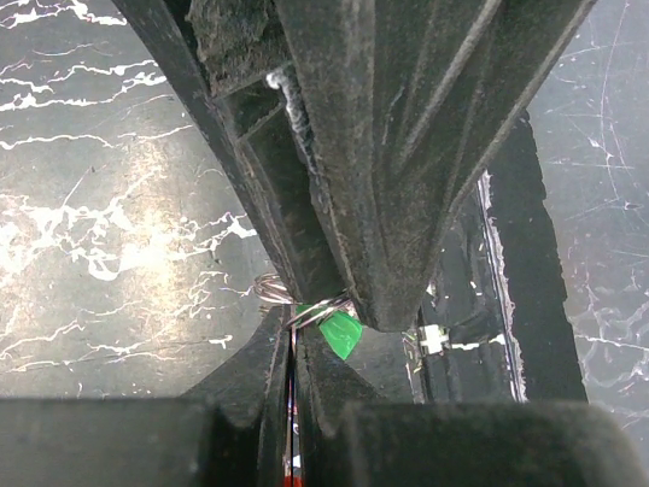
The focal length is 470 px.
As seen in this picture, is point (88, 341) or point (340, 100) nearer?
point (340, 100)

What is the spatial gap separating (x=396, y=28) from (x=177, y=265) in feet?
0.944

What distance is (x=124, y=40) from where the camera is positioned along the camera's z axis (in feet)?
1.147

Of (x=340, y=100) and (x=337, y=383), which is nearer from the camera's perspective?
(x=340, y=100)

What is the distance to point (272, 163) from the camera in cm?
8.9

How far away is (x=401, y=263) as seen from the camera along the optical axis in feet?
0.296

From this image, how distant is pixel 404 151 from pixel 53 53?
357mm

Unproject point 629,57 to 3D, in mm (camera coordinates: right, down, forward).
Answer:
(258, -158, 421)

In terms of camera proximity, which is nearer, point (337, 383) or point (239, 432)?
point (239, 432)

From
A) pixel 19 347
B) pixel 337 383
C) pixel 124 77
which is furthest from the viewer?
pixel 124 77

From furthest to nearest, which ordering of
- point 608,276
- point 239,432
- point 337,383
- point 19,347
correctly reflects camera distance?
point 608,276 → point 19,347 → point 337,383 → point 239,432

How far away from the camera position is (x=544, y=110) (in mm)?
399

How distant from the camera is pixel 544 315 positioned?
1.221ft

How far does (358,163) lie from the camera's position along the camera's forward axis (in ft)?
0.242

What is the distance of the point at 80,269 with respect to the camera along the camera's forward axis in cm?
32.1

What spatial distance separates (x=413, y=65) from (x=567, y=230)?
0.357 m

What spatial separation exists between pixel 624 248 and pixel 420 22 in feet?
1.287

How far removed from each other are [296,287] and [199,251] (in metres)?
0.245

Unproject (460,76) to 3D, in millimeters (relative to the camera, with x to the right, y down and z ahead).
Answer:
(25, -31, 90)

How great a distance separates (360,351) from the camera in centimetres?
34.5

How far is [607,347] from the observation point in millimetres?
378

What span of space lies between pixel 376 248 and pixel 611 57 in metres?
0.436

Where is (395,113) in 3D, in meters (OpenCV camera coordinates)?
(0.011, -0.021, 0.078)
